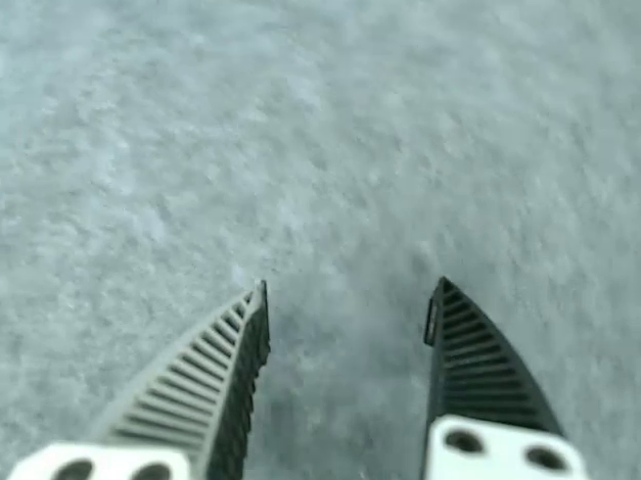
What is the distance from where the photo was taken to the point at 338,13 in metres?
0.162

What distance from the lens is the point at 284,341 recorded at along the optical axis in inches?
6.03

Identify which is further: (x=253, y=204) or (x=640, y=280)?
(x=640, y=280)

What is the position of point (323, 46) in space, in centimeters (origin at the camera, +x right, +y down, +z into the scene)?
(0.1, -6.7, 16.0)

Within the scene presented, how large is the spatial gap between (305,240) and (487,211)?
7.1 cm

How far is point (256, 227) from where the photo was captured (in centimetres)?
15.2

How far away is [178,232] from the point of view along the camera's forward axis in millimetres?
146

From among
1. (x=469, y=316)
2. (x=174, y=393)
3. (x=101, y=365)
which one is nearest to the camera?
(x=174, y=393)

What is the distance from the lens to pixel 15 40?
0.136 meters

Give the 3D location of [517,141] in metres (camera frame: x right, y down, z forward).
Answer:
(0.076, -0.038, 0.178)

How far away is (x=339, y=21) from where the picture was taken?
0.532ft

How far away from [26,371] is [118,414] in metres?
0.072

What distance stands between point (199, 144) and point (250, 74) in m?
0.029

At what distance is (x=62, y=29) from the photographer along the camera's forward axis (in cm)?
14.0

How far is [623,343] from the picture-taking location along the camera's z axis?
0.620ft

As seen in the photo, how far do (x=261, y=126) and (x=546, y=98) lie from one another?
0.371ft

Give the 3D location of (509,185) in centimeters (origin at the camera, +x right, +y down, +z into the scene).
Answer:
(7.2, -2.1, 17.7)

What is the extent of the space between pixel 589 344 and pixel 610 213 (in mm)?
54

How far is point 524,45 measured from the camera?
0.180 m

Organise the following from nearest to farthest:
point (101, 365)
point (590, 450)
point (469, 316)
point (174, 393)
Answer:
point (174, 393)
point (469, 316)
point (101, 365)
point (590, 450)

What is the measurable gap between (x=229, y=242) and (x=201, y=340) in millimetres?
52

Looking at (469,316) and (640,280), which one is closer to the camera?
(469,316)
